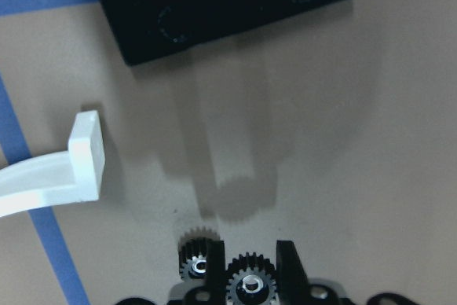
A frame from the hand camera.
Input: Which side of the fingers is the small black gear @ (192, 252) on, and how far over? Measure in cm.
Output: left: 2.6 cm
